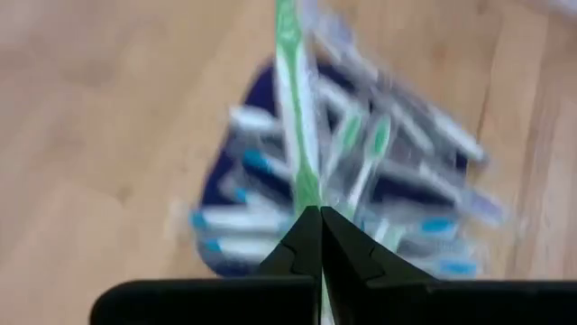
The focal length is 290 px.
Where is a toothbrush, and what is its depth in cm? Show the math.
Location: (227, 218)
Opposite edges: (241, 233), (243, 207)
Apparent size = sqrt((243 - 241)**2 + (233 - 207)**2) = 26 px
Real size ~ 1.8 cm
Depth = focal length * real size / apparent size = 290 * 1.8 / 26 = 20.1 cm
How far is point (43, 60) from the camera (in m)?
0.22
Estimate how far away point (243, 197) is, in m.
0.21
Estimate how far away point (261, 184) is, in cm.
21.2
